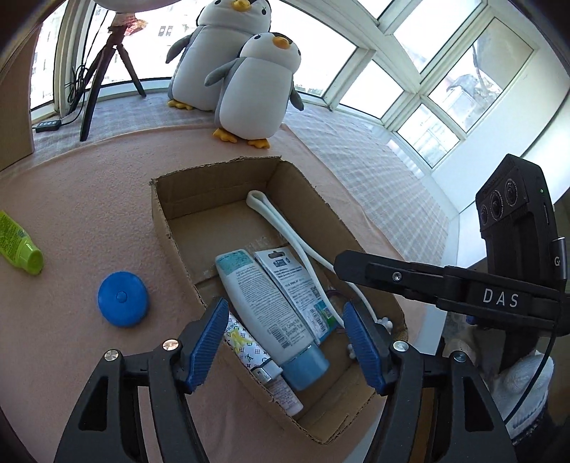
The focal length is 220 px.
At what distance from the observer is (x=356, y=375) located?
188 millimetres

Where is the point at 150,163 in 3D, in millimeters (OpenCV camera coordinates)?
(-183, -107, 241)

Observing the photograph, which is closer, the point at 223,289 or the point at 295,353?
the point at 295,353

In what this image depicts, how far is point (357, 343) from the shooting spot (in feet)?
0.29

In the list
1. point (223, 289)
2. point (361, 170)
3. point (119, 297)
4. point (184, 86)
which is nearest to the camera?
point (119, 297)

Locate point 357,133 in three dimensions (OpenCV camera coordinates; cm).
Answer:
(27.6, -42.1, 73.7)

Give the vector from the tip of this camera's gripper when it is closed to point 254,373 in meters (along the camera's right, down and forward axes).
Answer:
(-0.023, 0.064, 0.014)

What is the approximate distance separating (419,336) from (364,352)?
31.5 centimetres

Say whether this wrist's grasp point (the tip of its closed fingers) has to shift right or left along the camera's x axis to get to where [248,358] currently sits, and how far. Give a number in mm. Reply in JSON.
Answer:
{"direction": "left", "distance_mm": 29}

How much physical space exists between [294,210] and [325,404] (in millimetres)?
226

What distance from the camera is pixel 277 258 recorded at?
0.24m

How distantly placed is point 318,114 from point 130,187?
651mm

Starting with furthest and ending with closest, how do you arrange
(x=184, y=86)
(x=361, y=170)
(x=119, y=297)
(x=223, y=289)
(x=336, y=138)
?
(x=336, y=138), (x=361, y=170), (x=184, y=86), (x=223, y=289), (x=119, y=297)

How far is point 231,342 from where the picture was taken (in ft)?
0.52

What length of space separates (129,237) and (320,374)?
22.4 centimetres

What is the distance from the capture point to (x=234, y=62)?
25.8 cm

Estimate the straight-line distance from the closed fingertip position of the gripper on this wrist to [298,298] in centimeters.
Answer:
8.3

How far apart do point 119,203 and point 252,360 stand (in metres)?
0.22

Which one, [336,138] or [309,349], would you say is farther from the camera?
[336,138]

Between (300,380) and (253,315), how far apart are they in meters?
0.07

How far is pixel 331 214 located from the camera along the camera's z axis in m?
0.24

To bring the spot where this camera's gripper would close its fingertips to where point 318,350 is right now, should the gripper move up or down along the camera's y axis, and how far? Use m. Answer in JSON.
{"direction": "down", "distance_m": 0.061}

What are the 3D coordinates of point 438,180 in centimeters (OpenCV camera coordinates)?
(99.3, -41.0, 113.7)

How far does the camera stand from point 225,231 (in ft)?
0.77

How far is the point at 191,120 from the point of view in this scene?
33.3 cm

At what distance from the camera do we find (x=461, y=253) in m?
0.63

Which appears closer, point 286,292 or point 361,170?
point 286,292
